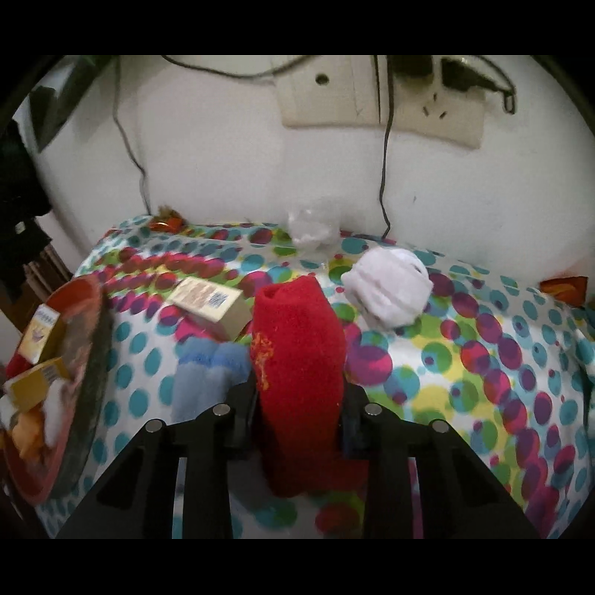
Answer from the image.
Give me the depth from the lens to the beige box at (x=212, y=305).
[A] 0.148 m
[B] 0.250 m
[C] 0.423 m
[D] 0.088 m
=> A
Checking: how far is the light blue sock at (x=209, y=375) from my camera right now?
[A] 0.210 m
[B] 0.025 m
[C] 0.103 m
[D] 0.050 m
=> C
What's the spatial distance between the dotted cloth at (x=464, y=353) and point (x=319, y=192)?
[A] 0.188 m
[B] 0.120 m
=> A
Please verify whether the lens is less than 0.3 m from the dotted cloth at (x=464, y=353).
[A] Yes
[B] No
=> A
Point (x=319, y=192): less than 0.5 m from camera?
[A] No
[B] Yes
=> B
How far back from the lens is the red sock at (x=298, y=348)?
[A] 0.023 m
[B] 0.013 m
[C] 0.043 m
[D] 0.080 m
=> D
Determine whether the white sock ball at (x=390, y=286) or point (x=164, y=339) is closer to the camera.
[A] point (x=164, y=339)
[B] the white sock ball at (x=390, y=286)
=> B
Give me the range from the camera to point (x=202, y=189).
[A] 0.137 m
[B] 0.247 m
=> B
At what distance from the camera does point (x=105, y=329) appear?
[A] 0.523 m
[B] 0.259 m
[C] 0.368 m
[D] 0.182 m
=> D
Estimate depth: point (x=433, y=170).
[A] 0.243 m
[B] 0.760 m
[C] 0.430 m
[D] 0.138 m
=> D
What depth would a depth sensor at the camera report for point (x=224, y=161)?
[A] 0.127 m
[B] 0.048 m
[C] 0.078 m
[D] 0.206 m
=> D
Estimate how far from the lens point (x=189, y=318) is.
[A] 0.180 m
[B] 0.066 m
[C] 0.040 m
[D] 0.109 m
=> A
